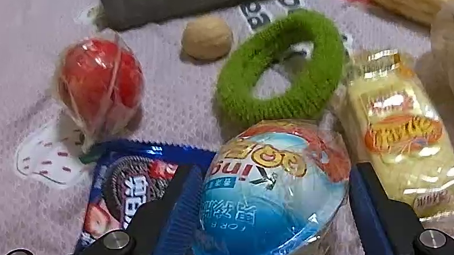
Shifting the green scrunchie near x=324, y=42 onto where the Oreo pack near x=129, y=191 is means going, along the camera's axes, 9.1 centimeters left, 7.0 centimeters down and 4.3 centimeters back.
Toward the yellow snack pack near x=405, y=128, the walnut must move in the image in this vertical direction: down.
Horizontal move in the image needed to bring the green scrunchie to the walnut: left.
In camera directions, the yellow snack pack near x=405, y=128 must be moved to the wrapped red ball near x=100, y=82 by 14.2 centimeters left, 2.0 centimeters up and 0.6 centimeters forward.
Against the walnut, in depth from the camera, the Oreo pack near x=129, y=191 is closer.
